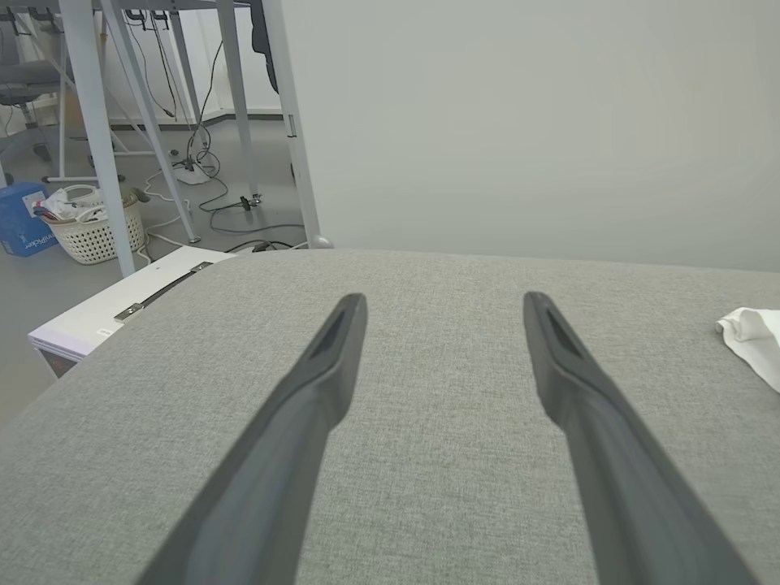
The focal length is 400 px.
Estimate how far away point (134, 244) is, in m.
1.188
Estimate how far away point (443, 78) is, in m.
0.540
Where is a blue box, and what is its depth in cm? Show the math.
Pixel: (7, 204)
Edge pixels: (9, 186), (31, 254)
Size in the image = √((31 − 9)² + (254 − 186)²) = 71 px
Physical size ≈ 21.2 cm
Distance = focal length × physical size / size in the image = 400 × 21.2 / 71 = 119.4 cm
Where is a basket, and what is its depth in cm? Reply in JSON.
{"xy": [87, 240], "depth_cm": 110.4}
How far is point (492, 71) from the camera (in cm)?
52.4
